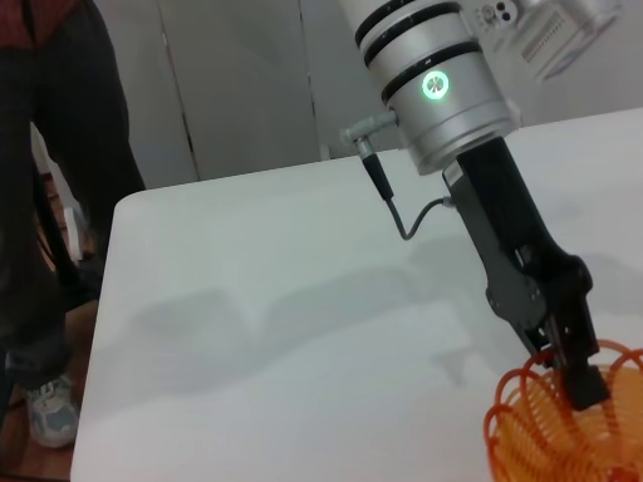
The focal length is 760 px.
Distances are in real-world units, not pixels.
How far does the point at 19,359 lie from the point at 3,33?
0.632 meters

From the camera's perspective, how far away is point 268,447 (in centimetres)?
45.8

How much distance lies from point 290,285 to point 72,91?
2.831ft

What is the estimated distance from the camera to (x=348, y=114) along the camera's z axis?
193.8 centimetres

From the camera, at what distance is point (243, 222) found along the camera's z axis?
69.8 cm

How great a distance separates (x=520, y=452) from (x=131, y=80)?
5.585 feet

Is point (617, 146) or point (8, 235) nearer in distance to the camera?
point (617, 146)

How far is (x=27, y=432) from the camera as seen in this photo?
5.105ft

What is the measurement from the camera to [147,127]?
1988mm

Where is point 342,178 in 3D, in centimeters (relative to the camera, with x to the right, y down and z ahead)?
(2.1, -6.2, 76.0)

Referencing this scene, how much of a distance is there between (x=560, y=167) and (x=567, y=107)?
479 millimetres

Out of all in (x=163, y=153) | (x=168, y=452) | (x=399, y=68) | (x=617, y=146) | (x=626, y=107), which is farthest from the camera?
(x=163, y=153)

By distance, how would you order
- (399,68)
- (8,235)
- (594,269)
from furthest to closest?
(8,235) → (594,269) → (399,68)

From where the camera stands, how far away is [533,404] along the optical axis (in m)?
0.407

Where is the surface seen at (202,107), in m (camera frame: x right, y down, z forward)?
(-0.302, -0.341, 1.955)

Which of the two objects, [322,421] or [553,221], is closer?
[322,421]

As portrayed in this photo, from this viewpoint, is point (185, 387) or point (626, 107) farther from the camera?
point (626, 107)

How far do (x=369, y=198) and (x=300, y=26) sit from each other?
1.200 meters

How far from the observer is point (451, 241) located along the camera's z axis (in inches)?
25.31

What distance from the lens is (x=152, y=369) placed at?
53.1 centimetres

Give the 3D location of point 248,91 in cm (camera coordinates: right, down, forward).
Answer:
(-18.4, -37.6, 192.1)

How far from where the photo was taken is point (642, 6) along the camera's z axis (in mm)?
935

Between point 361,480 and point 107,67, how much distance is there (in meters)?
1.104
